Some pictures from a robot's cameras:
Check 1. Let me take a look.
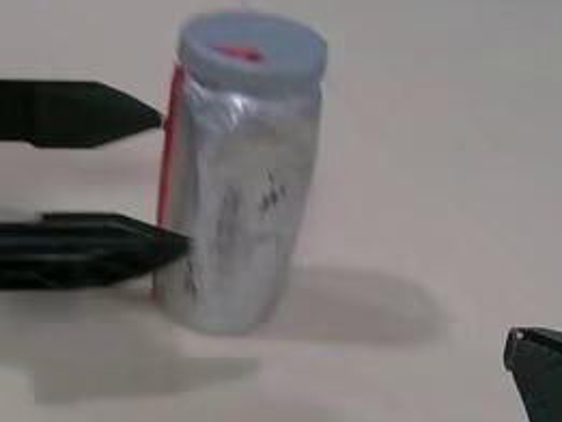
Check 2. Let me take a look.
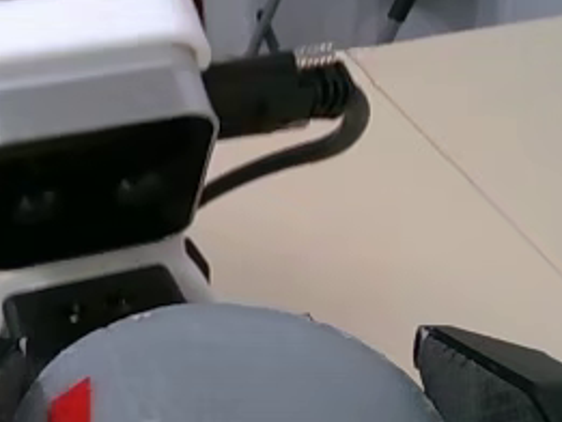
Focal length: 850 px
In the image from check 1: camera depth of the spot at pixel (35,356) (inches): 11.4
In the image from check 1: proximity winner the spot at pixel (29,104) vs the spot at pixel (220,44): spot at pixel (220,44)
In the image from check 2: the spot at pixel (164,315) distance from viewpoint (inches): 3.7
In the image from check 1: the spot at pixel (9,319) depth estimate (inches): 11.9
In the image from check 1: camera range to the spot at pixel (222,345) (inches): 12.3
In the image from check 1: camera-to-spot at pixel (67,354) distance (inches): 11.5
